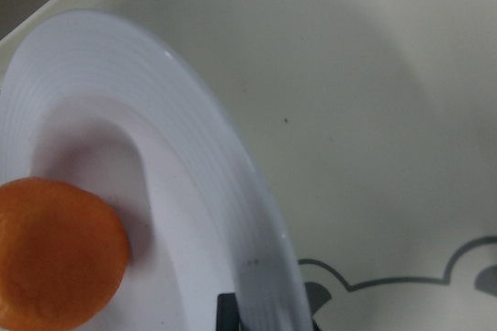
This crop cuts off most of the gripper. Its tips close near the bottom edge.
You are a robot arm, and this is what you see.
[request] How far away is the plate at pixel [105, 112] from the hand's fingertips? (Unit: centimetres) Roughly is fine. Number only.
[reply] 10
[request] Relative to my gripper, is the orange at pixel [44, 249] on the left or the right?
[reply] left
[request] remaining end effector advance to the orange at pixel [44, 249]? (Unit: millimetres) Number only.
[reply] 13
